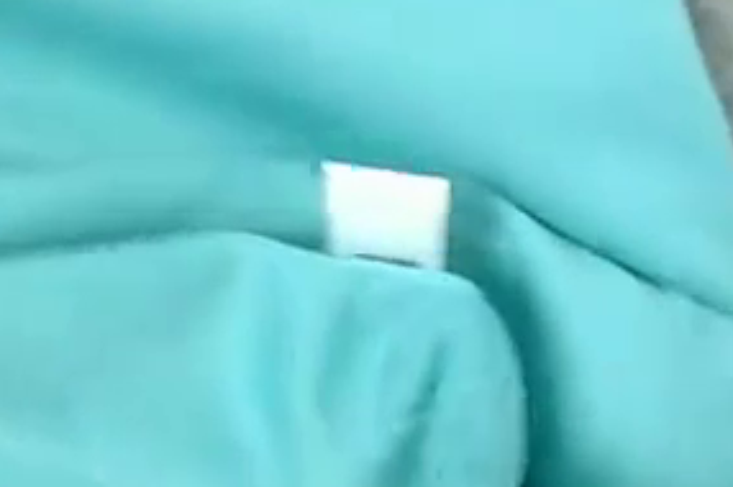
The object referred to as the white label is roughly 16 millimetres long.
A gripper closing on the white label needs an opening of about 12 millimetres.
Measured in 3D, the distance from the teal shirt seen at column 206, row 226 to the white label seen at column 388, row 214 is 23 millimetres.
